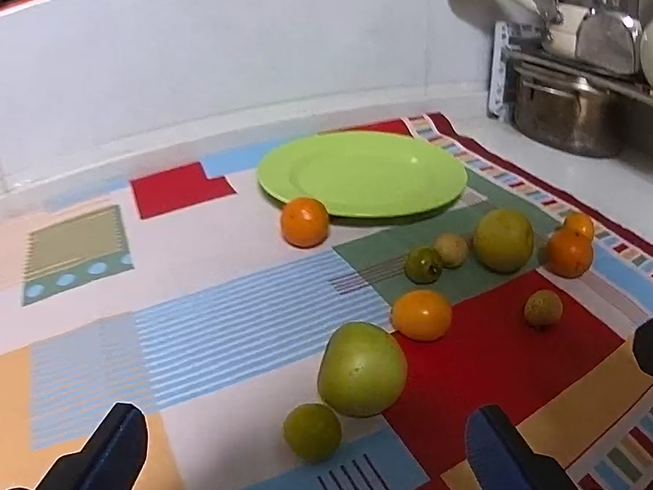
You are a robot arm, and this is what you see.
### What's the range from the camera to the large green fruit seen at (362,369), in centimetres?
It's about 21.7cm away.

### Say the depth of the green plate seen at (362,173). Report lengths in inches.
19.1in or so.

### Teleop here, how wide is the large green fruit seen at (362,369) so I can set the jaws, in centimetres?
It's about 4.5cm across.

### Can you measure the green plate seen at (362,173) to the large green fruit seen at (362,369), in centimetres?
Somewhere around 31.7cm.

